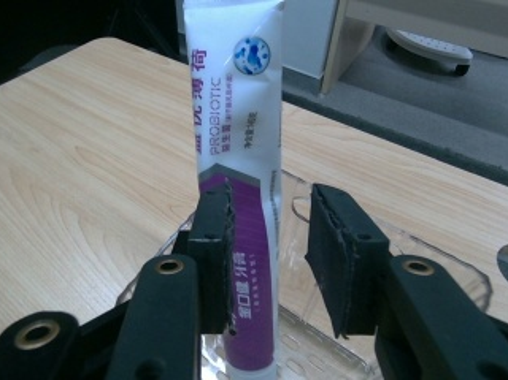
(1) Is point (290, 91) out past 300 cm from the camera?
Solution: nope
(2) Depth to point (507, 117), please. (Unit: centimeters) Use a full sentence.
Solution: In camera coordinates, point (507, 117) has a depth of 138 cm.
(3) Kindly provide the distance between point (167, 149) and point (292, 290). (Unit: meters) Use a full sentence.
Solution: Measured in 3D, the distance from point (167, 149) to point (292, 290) is 0.19 m.
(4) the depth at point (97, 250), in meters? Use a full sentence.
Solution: The range from the camera to point (97, 250) is 0.25 m.
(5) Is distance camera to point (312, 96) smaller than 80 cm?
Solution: nope
